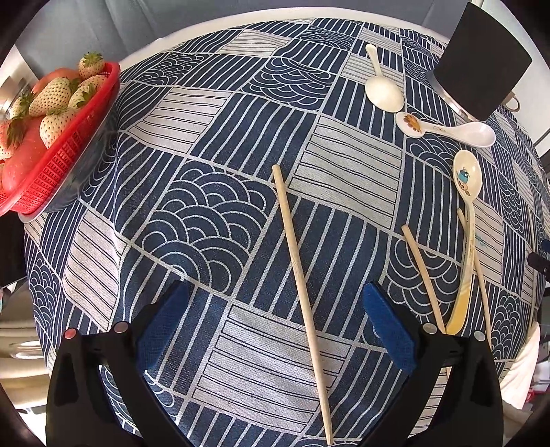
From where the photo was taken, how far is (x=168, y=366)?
0.097 m

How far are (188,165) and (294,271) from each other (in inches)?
3.96

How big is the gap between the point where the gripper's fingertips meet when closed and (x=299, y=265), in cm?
2.4

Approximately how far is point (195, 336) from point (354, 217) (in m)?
0.120

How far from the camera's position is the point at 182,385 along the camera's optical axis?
9.3 centimetres

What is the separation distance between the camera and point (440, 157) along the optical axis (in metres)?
0.142

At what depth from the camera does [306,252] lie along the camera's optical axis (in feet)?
0.389

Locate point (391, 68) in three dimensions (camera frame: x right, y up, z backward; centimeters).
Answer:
(14.8, 19.5, -18.3)

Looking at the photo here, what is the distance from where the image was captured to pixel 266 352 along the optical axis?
0.335ft

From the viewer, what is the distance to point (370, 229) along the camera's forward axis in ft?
0.403

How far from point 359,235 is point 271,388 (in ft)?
0.348

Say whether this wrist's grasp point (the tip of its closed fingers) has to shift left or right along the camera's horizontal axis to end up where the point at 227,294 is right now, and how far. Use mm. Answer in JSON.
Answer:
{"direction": "left", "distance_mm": 26}

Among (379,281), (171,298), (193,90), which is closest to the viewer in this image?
(171,298)

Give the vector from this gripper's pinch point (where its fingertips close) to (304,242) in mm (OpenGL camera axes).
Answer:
(18, 24, 10)

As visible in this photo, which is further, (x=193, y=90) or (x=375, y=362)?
(x=193, y=90)

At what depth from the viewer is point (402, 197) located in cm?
12.9

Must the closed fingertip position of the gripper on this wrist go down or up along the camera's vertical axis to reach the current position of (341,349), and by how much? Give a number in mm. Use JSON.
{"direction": "down", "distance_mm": 38}

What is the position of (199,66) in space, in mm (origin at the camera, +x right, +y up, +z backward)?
(-84, 176, -178)

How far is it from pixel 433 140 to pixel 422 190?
0.223 ft

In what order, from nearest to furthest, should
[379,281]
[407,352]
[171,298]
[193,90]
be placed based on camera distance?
[407,352] → [171,298] → [379,281] → [193,90]

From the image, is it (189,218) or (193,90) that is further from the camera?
(193,90)

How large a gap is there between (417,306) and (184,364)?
15.1 cm

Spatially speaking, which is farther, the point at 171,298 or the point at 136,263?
the point at 136,263

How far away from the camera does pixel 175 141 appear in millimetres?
143

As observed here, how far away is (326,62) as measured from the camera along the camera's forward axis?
6.98 inches

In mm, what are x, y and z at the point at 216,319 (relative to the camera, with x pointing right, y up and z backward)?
(-32, -54, -108)

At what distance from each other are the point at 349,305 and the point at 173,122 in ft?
0.619
